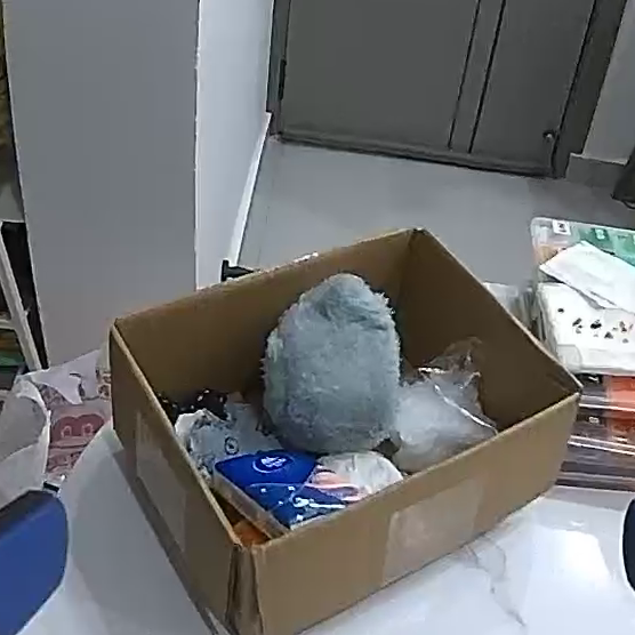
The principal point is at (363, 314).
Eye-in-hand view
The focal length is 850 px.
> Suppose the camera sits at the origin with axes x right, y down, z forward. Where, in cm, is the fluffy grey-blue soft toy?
(-0.7, 2.8, 45.0)
